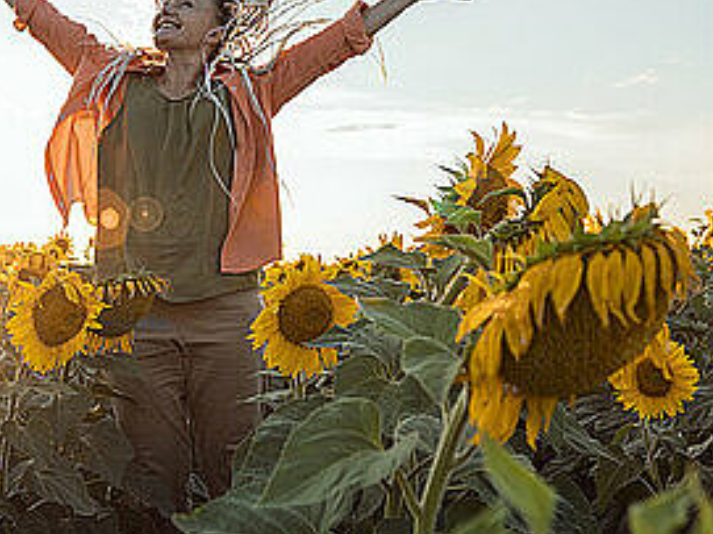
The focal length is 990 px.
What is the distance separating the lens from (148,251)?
4.67 metres

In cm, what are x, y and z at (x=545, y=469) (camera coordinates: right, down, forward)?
(68, 74, 387)

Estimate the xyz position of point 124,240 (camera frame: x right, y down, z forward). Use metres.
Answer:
(-1.13, -0.13, 4.76)

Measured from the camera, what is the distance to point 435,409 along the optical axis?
225 centimetres

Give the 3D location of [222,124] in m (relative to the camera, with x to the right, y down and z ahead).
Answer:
(-0.66, -0.69, 4.79)

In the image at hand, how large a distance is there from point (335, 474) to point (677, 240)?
64 centimetres

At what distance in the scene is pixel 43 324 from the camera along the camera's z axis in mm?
3578

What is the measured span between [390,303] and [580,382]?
1.61ft

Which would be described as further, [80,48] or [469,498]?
[80,48]

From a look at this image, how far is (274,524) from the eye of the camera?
1.88 m

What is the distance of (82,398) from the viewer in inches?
142

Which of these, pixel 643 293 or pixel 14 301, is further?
pixel 14 301

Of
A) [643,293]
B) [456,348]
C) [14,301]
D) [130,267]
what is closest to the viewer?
[643,293]

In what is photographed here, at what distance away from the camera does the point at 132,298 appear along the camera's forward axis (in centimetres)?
388

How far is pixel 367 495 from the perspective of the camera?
2511mm

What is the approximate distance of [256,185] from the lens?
4.87 m

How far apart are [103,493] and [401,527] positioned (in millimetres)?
2494

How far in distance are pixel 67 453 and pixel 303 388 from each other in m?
1.28

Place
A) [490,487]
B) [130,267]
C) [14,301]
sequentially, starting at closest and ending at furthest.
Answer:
[490,487] → [14,301] → [130,267]

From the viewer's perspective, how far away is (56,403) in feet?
11.8

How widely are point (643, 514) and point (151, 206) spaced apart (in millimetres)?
4177

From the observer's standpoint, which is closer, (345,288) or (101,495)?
(345,288)

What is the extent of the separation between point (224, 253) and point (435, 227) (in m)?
1.91
